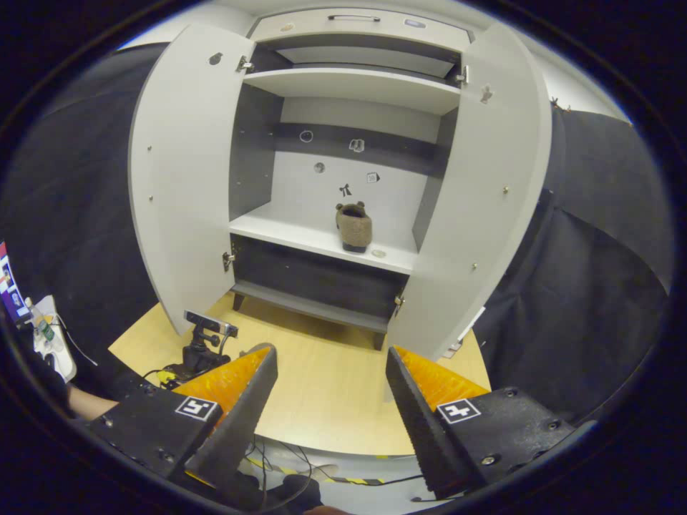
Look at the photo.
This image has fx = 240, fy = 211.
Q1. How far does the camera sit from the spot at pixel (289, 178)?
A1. 716 mm, roughly.

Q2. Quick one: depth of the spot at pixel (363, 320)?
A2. Somewhere near 597 mm.

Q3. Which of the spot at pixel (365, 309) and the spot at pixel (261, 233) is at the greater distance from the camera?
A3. I'd go with the spot at pixel (365, 309).

